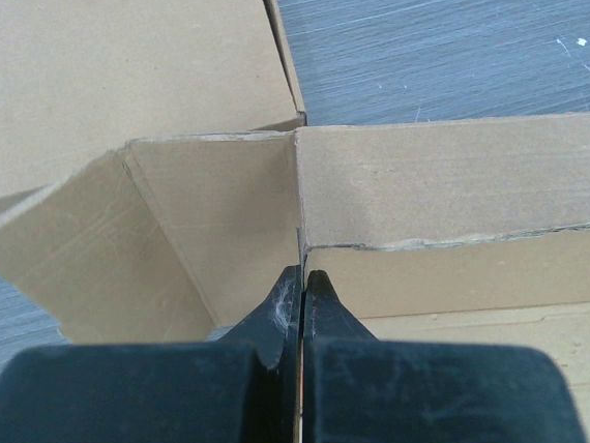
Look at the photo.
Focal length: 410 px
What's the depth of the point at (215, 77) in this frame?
27.1 centimeters

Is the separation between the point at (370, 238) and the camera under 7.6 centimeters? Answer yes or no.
no

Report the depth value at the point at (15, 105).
27.1 centimeters

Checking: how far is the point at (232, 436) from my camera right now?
3.3 centimeters

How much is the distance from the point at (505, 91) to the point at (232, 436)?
36.8 centimeters

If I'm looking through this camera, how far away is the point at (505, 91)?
32.9 centimeters

